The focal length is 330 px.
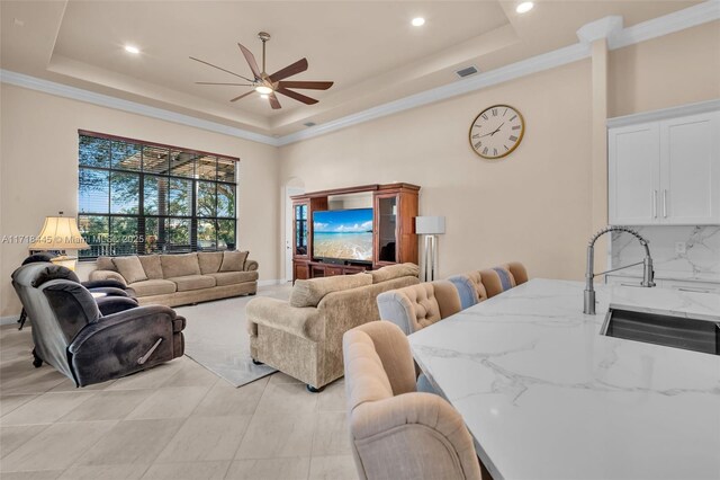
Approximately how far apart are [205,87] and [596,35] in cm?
551

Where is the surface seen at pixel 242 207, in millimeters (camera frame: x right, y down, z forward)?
(-2530, -690, 7172)

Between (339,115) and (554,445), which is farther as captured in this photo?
(339,115)

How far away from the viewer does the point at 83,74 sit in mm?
4805

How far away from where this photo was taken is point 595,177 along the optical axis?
139 inches

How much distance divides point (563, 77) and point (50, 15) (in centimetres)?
562

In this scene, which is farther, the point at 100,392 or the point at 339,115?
the point at 339,115

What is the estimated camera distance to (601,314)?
157 centimetres

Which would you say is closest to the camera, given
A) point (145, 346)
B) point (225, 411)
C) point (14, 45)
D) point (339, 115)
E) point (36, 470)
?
point (36, 470)

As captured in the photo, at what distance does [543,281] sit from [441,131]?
3.14m

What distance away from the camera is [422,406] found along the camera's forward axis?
516mm

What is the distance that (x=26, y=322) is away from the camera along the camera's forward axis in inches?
180

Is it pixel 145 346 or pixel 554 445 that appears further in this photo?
pixel 145 346

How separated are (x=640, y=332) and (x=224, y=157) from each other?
7.08 meters

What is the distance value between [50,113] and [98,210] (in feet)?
4.91

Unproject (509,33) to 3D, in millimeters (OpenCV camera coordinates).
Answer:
(1753, -2427, 3918)

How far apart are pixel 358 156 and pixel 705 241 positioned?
188 inches

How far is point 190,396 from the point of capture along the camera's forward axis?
2562mm

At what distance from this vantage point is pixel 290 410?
2.35 m

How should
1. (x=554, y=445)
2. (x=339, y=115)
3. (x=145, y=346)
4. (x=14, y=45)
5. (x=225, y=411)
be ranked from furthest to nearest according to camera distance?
(x=339, y=115) → (x=14, y=45) → (x=145, y=346) → (x=225, y=411) → (x=554, y=445)

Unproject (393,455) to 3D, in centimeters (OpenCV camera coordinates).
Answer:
(5, 34, 52)

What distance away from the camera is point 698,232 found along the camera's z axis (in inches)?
128

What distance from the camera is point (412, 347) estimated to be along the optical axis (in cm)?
115
